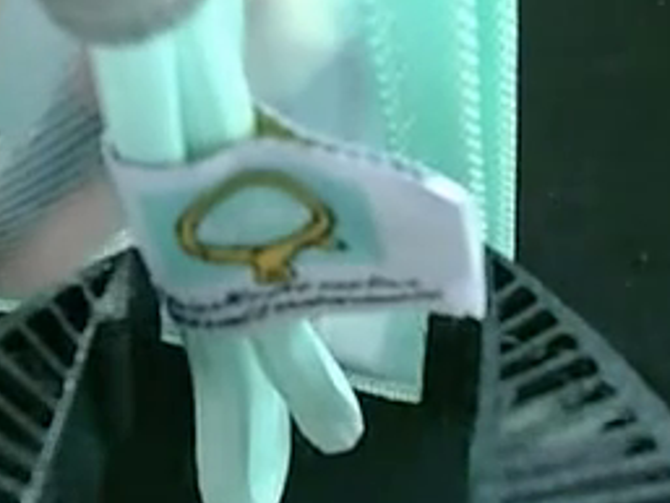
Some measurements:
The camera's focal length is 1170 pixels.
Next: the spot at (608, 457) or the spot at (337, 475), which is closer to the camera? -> spot at (608, 457)
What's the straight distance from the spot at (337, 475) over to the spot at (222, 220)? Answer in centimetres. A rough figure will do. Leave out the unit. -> 13
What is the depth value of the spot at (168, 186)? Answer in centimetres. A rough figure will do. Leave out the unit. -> 9
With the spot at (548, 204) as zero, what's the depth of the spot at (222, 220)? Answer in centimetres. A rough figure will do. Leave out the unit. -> -15
